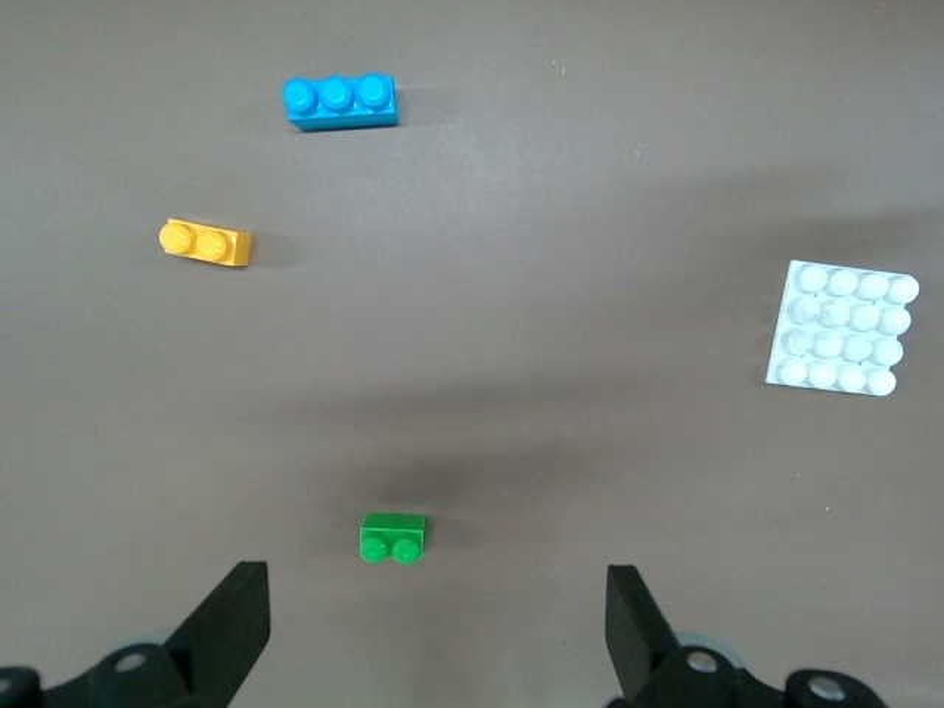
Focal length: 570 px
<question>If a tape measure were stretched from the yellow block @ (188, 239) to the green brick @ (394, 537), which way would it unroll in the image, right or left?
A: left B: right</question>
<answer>B</answer>
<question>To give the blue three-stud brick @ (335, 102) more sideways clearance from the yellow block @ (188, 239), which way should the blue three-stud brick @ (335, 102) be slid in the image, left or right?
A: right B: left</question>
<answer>A</answer>
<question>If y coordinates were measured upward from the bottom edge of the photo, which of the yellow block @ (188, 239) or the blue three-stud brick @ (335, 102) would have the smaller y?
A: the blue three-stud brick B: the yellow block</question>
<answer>B</answer>
